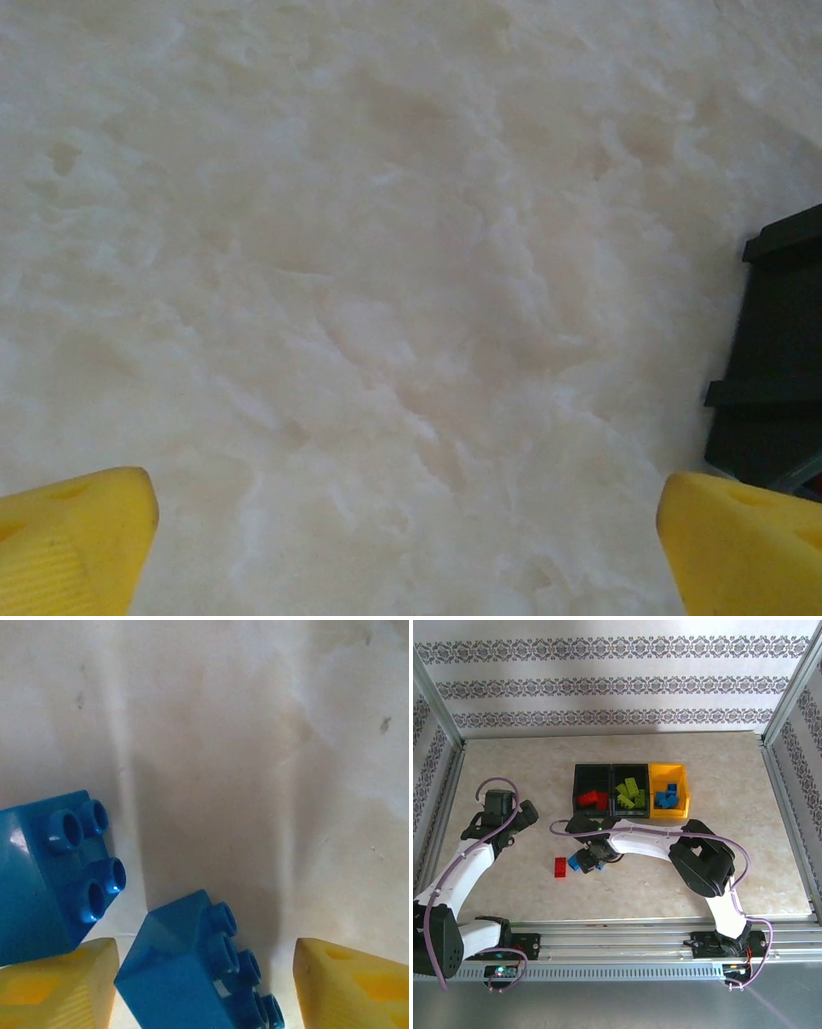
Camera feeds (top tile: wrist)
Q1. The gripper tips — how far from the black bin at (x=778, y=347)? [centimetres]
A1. 22.7 cm

